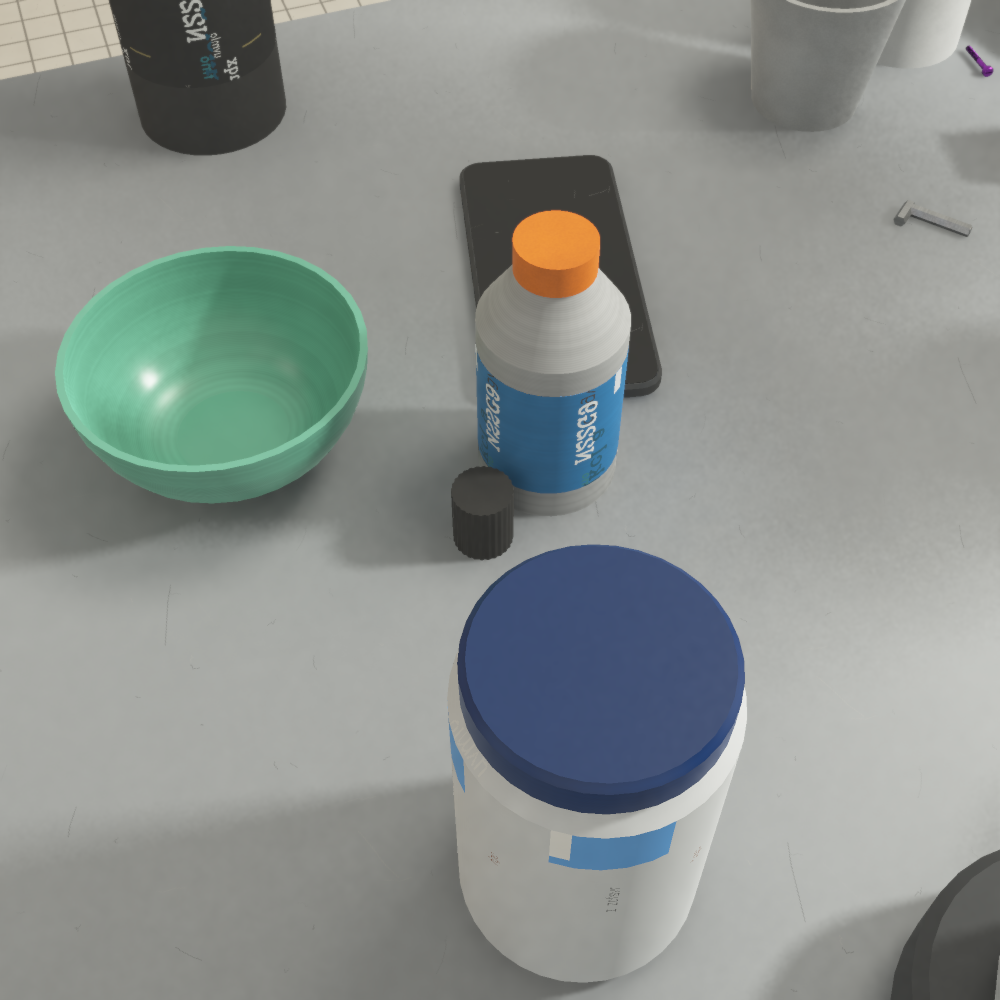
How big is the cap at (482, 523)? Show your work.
True size ~ 3.7 cm
Edge pixels: (482, 466), (482, 559)
Size in pixels = 559 - 466 = 93 px
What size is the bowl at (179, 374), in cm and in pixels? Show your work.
True size ~ 11.9 cm
Edge pixels: (55, 374), (365, 374)
Size in pixels = 365 - 55 = 310 px
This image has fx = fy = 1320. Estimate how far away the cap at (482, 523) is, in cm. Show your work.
Depth = focal length * true size / size in pixels = 1320 * 3.7 / 93 = 52.5 cm
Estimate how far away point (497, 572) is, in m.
0.512
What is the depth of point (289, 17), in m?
2.109
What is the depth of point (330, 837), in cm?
44.7
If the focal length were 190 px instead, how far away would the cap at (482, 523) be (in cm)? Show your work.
Depth = focal length * true size / size in pixels = 190 * 3.7 / 93 = 7.6 cm
